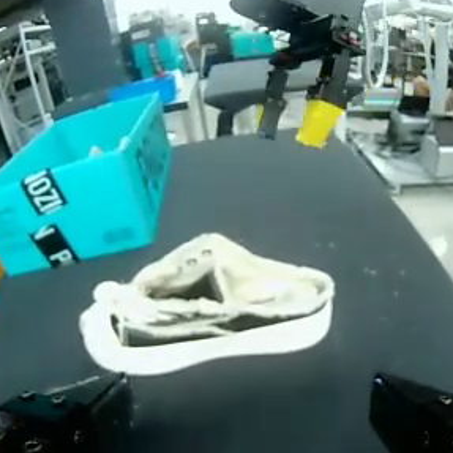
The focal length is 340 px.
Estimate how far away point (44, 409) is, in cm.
6.5
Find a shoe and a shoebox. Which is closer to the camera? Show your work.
Shoe: at (196, 318), depth: about 28.8 cm
Shoebox: at (76, 198), depth: about 41.6 cm
Comparison: 28.8 < 41.6
Answer: shoe
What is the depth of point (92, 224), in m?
0.448
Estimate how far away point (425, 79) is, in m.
2.470
